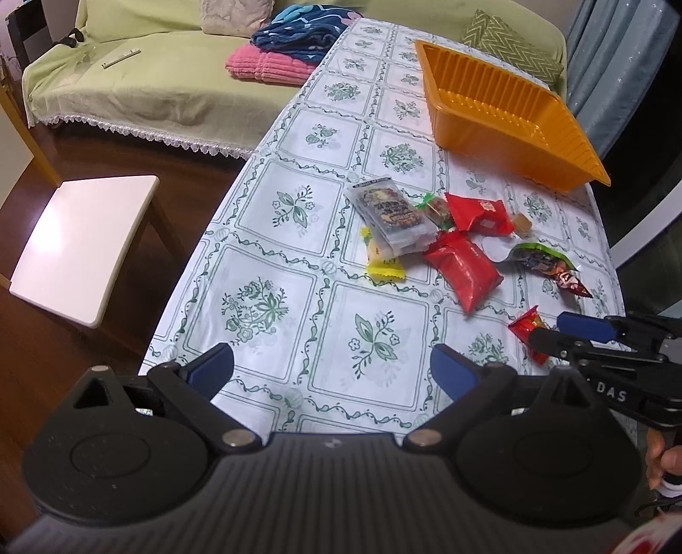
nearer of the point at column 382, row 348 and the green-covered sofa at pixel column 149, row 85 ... The point at column 382, row 348.
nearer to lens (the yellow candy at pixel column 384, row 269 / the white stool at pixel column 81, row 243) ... The yellow candy.
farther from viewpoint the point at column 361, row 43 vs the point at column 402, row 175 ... The point at column 361, row 43.
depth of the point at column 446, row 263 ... 9 inches.
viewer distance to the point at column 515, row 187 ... 13 inches.
